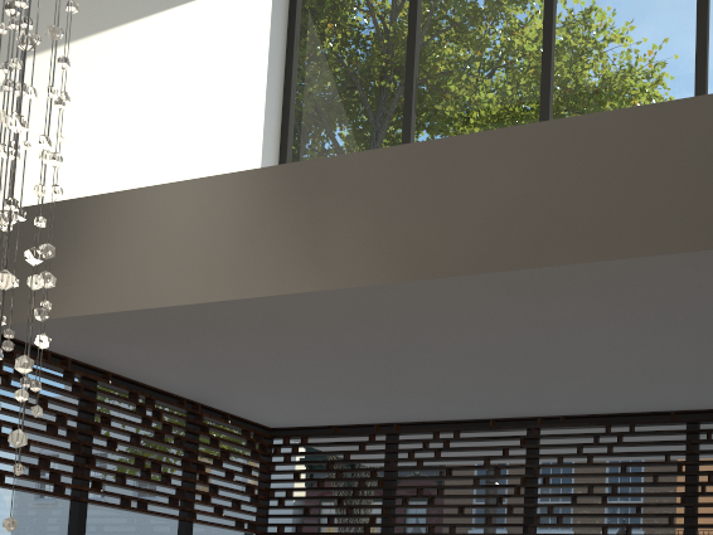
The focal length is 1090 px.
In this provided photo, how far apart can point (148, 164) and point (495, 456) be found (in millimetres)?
2411

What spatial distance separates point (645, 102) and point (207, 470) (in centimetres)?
316

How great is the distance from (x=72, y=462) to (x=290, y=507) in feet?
5.42

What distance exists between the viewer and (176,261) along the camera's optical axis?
4.34 meters

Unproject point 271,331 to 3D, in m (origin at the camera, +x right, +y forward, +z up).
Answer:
(-0.35, 4.54, -0.27)

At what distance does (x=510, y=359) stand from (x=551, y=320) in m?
0.62

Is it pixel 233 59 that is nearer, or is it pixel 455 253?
pixel 455 253

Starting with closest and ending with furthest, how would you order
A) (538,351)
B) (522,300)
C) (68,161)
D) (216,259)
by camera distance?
(522,300) < (216,259) < (538,351) < (68,161)

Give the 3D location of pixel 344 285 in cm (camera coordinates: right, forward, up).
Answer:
(-4, 394, -7)

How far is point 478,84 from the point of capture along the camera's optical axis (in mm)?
6746

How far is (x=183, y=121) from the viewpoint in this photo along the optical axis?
642 cm

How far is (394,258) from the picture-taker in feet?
12.7

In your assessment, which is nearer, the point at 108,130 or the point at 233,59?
the point at 108,130

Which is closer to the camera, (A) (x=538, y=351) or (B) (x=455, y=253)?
(B) (x=455, y=253)

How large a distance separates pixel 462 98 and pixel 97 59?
2112 millimetres

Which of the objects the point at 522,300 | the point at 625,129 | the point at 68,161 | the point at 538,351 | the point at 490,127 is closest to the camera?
the point at 625,129

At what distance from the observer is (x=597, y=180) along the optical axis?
359 centimetres

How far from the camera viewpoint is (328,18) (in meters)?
7.45

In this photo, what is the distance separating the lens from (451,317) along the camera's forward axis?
4183 millimetres

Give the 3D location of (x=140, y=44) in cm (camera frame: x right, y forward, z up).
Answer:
(-112, 618, 112)

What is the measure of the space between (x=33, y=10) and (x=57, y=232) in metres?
1.32

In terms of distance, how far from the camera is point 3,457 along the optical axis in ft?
15.5

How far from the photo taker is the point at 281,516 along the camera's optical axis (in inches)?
251
